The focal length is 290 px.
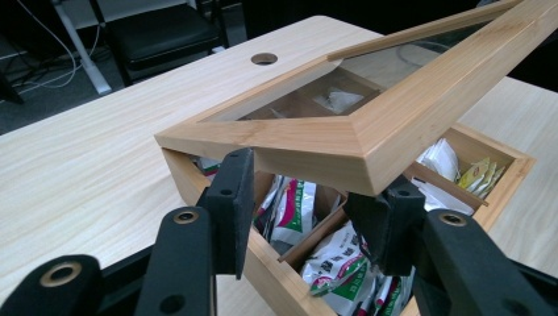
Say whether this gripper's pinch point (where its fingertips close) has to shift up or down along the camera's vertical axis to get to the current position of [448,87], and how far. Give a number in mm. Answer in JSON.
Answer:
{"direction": "up", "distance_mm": 31}

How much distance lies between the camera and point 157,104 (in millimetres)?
429

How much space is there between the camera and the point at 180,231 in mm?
66

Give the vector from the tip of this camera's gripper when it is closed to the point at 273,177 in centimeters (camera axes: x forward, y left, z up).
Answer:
(13.5, 1.5, -0.9)

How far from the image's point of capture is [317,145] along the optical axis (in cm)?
8.6

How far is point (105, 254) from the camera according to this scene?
262 millimetres

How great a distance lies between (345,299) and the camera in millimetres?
169

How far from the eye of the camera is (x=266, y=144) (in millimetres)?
101

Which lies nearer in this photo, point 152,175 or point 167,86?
point 152,175

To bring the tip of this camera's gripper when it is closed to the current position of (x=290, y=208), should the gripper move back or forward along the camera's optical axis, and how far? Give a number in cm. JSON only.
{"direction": "forward", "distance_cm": 10.0}

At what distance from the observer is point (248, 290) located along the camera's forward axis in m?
0.24

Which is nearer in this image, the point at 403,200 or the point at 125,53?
the point at 403,200

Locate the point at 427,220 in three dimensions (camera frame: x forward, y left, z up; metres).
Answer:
(0.067, -0.035, -0.015)

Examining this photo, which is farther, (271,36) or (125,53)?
(125,53)

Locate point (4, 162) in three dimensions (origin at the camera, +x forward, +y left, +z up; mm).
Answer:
(347, 336, -5)

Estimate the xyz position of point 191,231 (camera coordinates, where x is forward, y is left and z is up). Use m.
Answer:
(0.066, 0.020, -0.017)

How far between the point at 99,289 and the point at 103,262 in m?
0.24

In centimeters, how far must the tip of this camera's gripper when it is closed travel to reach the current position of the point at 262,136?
2.3

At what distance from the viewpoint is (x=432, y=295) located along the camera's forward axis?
6.4 centimetres

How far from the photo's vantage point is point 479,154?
0.26 metres

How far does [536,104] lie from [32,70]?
7.720 feet

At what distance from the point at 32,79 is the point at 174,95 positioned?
1.85 meters

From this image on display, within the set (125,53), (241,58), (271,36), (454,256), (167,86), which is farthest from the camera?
(125,53)

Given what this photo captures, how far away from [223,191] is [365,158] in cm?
3.9

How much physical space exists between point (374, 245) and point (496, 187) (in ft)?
0.64

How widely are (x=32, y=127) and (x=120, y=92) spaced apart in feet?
0.41

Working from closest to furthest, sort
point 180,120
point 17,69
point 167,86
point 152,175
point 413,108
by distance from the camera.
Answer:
point 413,108 < point 152,175 < point 180,120 < point 167,86 < point 17,69
